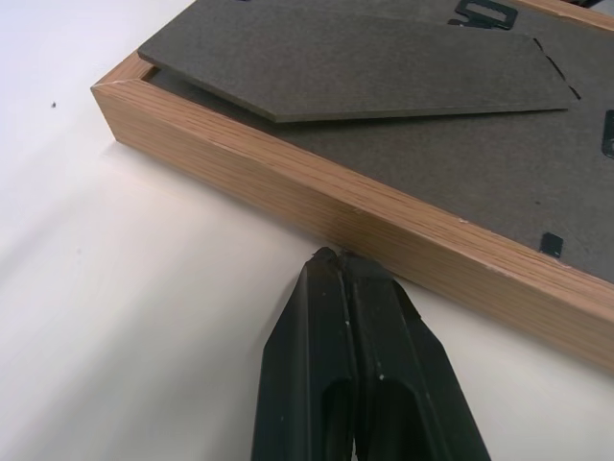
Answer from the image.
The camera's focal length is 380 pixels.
depth to pixel (181, 148):
98 mm
camera range to pixel (154, 191):
114 mm
measured depth of pixel (170, 150):
100 mm
depth at pixel (537, 87):
120 mm
estimated depth of pixel (143, 341):
93 mm
depth to pixel (229, 218):
110 mm
